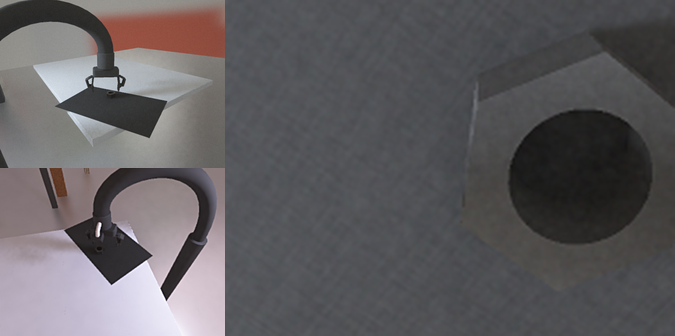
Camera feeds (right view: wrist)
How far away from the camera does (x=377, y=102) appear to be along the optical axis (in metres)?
0.132

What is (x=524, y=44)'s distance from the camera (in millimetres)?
126

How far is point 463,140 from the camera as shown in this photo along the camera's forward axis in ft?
0.439

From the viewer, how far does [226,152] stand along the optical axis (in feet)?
0.449

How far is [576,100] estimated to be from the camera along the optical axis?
109 millimetres
